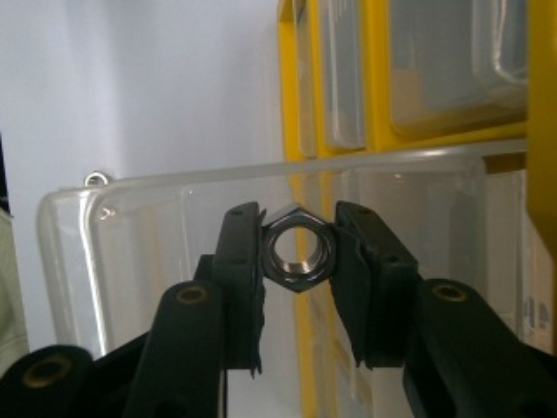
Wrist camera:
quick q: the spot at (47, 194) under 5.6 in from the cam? no
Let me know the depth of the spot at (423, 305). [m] 0.069 m
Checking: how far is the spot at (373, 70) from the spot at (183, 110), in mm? 237 mm
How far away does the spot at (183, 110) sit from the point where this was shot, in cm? 34.2 cm
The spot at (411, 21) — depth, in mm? 126 mm
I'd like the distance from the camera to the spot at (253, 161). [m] 0.353 m
